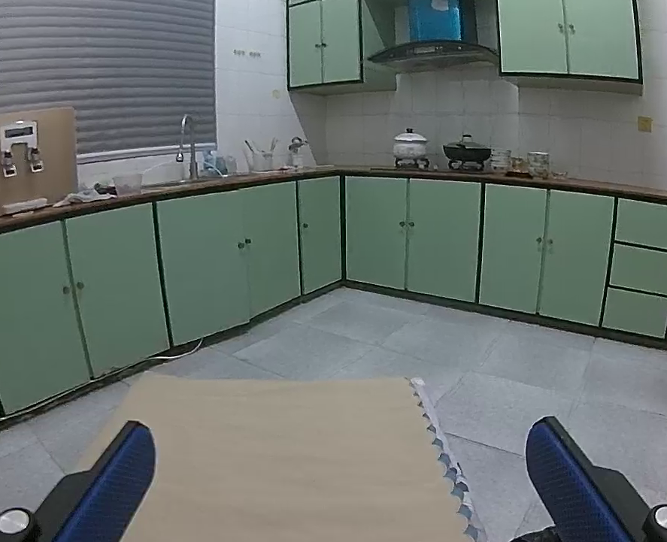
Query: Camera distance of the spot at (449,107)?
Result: It's roughly 2.89 m from the lens.
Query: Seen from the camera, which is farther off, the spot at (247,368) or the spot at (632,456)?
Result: The farther one is the spot at (247,368).
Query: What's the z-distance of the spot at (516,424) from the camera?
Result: It's 1.50 m away.
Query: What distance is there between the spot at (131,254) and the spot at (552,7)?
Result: Roughly 2.41 m.
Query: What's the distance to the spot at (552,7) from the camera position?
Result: 1.97 m, roughly.
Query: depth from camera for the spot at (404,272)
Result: The spot at (404,272) sits about 2.79 m away.
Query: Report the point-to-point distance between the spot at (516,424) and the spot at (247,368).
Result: That's roughly 1.15 m.
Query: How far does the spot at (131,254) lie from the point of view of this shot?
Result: Depth: 1.82 m.
